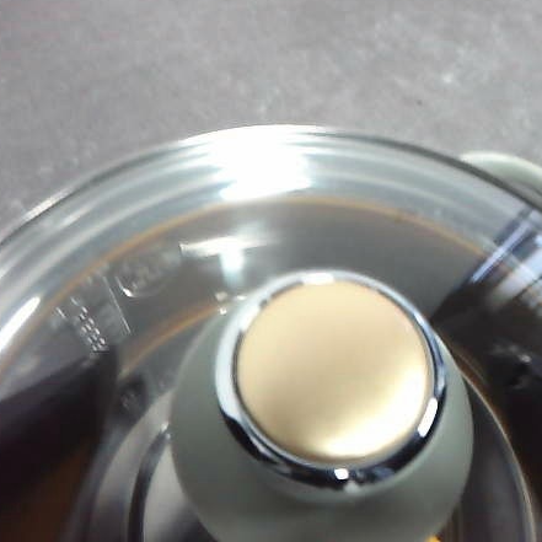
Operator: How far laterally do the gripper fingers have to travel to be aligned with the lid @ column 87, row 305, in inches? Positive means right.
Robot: -2.9
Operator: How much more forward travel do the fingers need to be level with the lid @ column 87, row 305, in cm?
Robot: 5.7
